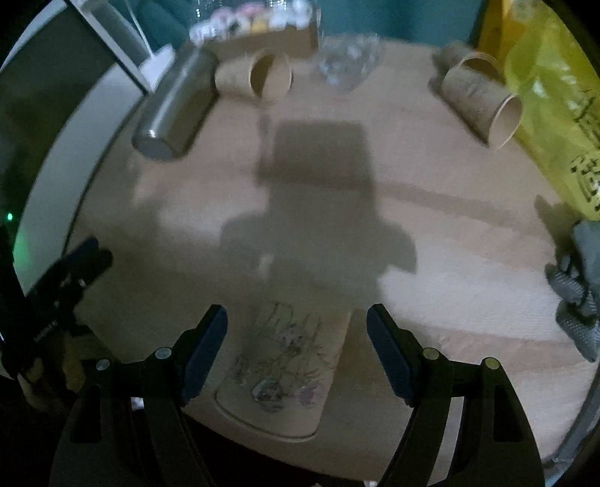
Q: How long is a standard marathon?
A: A standard marathon is about 42.2 kilometres long.
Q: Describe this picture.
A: A dim view past two dark gripper fingers shows a light wooden table with paper cups, a metal cylinder, crumpled clear plastic, a yellow bag and a grey glove-like item around its edges.
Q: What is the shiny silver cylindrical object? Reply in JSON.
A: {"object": "metal bottle or tumbler"}
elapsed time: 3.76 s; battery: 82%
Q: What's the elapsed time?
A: 3.76 s
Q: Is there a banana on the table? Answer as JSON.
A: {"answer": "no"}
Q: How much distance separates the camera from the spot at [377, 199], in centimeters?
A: 18 cm
